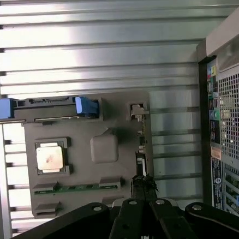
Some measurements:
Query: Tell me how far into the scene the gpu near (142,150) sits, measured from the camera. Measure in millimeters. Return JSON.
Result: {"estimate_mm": 310}
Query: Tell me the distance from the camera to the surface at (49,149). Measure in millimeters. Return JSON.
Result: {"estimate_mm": 364}
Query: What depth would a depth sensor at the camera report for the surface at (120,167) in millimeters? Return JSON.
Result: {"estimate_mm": 377}
